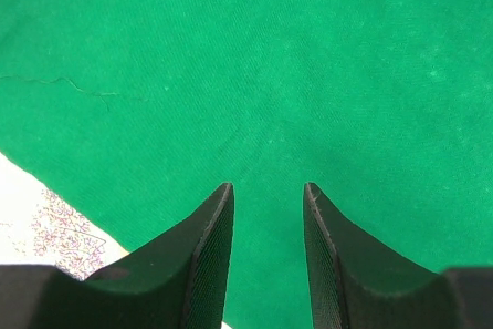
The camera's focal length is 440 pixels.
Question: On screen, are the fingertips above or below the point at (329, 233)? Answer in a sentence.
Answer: In the photo, the fingertips are above the point at (329, 233).

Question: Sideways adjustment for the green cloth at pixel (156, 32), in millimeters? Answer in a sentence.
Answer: The left/right gap between the gripper fingers and the green cloth at pixel (156, 32) measures 69 mm left.

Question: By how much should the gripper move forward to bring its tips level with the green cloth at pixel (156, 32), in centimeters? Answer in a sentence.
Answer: The gripper's remaining advance to be level with the green cloth at pixel (156, 32) is 13.6 cm.

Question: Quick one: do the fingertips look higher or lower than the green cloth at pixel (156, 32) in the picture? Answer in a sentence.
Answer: The fingertips are lower in the picture.

